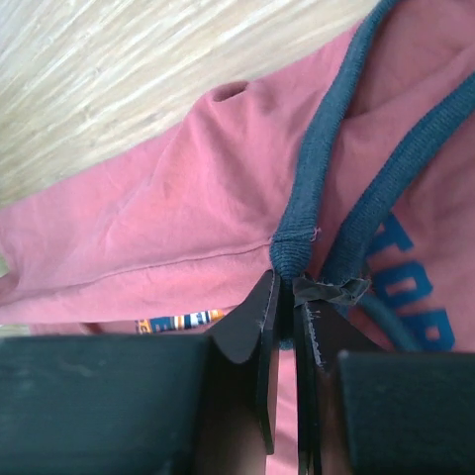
Input: How far away along the pointing direction is the small multicoloured strip at x=179, y=319 from the gripper fingertips (metres)? Round it.
Output: About 0.04 metres
Input: left or right for the small multicoloured strip at x=179, y=319
Output: Left
